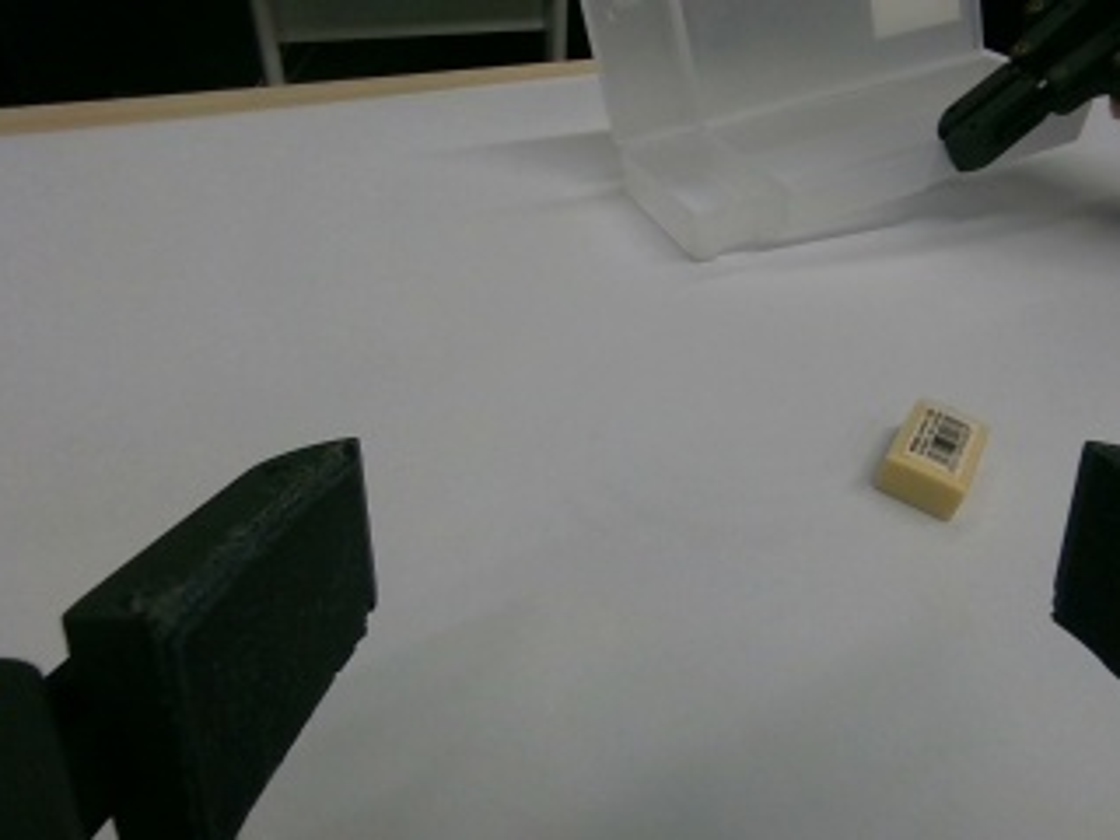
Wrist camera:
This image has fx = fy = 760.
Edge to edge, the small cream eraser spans 23 mm.
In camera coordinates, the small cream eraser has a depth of 209 mm.
